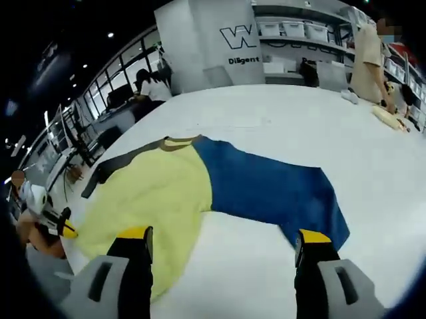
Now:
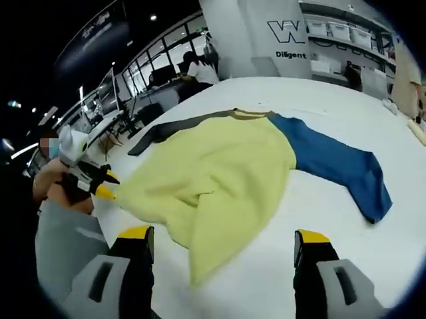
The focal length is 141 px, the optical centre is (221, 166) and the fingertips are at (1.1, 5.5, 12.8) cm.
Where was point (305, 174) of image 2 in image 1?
[222, 216]
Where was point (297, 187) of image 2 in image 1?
[211, 234]
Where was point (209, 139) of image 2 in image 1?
[137, 179]
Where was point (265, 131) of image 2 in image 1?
[187, 164]
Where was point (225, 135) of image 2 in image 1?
[150, 174]
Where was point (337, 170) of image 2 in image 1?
[267, 203]
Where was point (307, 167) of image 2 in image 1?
[225, 207]
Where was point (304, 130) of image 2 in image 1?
[229, 156]
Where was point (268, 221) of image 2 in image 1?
[178, 279]
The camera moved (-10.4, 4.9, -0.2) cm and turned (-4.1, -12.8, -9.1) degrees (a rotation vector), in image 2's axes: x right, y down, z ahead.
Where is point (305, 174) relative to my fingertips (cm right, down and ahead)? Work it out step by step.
In image 1: (222, 216)
Lens distortion: too large to triangulate
Depth: about 20.3 cm
Right of the camera: about 13.9 cm
Down from the camera: about 1.3 cm
From the fingertips = (right, down, depth) - fingertips = (13.9, 1.3, 20.3) - (1.1, 5.5, 12.8) = (12.8, -4.2, 7.5) cm
Between the fingers? no
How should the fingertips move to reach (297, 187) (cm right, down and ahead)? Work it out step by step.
In image 1: (211, 234)
Lens distortion: too large to triangulate
Depth: about 19.1 cm
Right of the camera: about 11.6 cm
Down from the camera: about 3.2 cm
From the fingertips = (right, down, depth) - fingertips = (11.6, 3.2, 19.1) - (1.1, 5.5, 12.8) = (10.5, -2.3, 6.3) cm
Between the fingers? no
